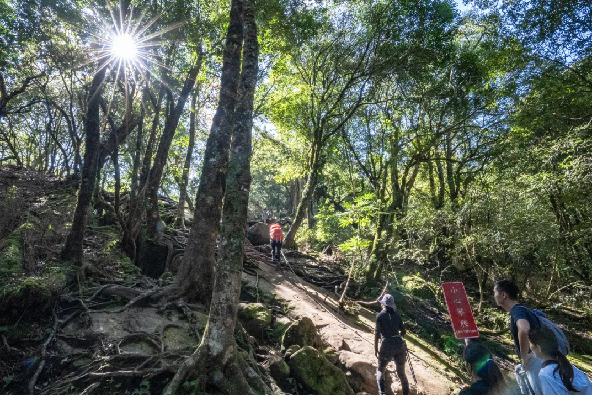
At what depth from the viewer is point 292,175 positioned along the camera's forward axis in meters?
16.9

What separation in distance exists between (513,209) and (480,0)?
7904 mm

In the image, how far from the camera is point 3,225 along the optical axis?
253 inches

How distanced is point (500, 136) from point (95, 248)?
54.1ft

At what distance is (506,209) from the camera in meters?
10.5

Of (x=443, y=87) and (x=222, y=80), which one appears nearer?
(x=222, y=80)

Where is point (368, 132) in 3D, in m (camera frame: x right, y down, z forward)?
(3.89, -3.42, 15.11)

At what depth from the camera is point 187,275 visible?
5.94 m

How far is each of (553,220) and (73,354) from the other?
14028mm

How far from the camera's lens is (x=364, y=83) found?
1315 centimetres

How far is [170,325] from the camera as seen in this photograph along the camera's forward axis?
4902 millimetres

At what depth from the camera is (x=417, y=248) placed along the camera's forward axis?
37.1 feet

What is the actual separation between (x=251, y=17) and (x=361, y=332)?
820cm

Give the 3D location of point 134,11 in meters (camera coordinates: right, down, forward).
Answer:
(-4.53, -5.20, 8.11)

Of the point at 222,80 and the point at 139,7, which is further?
the point at 139,7

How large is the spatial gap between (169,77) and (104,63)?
9.13 feet

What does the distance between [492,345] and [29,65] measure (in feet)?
71.2

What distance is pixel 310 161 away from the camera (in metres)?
14.2

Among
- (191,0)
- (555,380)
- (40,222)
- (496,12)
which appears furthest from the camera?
(496,12)

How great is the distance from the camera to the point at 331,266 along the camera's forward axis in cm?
1359

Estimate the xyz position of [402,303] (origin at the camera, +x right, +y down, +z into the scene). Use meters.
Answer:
(4.61, 4.60, 11.98)

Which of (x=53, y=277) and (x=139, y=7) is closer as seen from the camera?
(x=53, y=277)

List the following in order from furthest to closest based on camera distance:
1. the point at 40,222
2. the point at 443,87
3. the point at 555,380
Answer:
the point at 443,87 > the point at 40,222 > the point at 555,380
